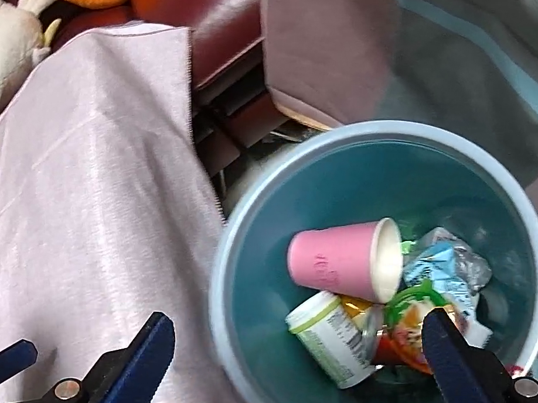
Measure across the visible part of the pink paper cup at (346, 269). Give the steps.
True size ~ 6.0 cm
Edges: (339, 226), (351, 298)
Size in the image = sqrt((351 - 339)**2 + (298 - 226)**2) = 73 px
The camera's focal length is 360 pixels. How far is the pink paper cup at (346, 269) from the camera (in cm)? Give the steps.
Depth = focal length * true size / size in the image = 360 * 6.0 / 73 = 29.6 cm
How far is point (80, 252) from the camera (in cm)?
23.3
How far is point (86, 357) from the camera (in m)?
0.20
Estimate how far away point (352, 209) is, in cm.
32.5
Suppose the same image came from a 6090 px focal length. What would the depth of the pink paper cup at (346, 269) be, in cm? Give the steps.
Depth = focal length * true size / size in the image = 6090 * 6.0 / 73 = 500.5 cm
